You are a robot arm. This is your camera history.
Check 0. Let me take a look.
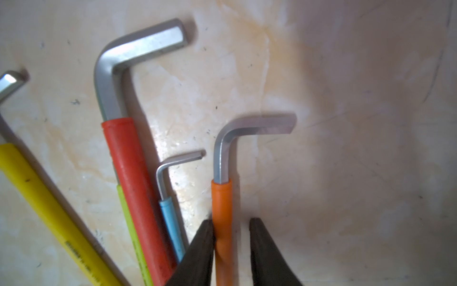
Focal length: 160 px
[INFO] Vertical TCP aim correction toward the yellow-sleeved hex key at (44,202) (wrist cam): up
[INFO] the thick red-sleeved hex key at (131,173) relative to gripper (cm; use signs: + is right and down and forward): -5.2, -3.7, +0.4
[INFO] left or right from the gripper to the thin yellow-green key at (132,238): left
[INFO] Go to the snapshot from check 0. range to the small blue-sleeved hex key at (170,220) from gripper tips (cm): 3.6
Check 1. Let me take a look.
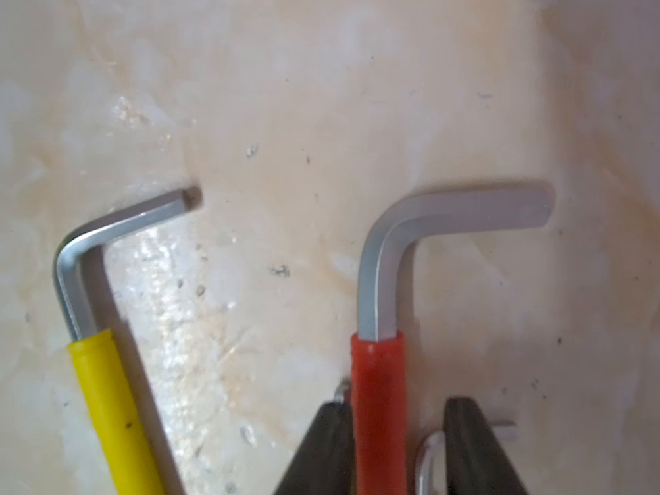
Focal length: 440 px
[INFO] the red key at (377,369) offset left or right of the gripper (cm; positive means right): -0.4
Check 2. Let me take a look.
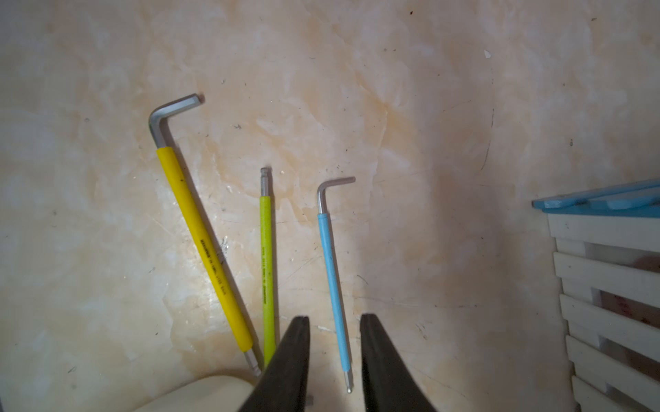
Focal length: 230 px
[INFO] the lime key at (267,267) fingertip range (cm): 8.0
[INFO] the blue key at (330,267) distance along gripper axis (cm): 6.7
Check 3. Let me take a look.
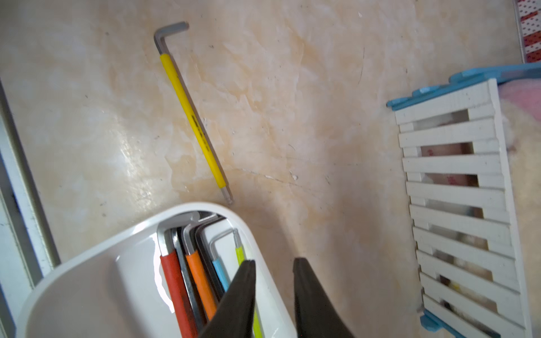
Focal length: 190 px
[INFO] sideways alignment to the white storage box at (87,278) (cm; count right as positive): -16.6
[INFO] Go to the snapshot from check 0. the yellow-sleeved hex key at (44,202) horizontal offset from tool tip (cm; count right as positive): -10.9
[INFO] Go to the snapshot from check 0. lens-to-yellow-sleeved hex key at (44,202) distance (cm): 9.3
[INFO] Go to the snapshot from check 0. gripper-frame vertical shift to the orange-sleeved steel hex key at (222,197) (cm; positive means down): -2.7
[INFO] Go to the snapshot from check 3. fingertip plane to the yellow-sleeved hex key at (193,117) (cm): 13.8
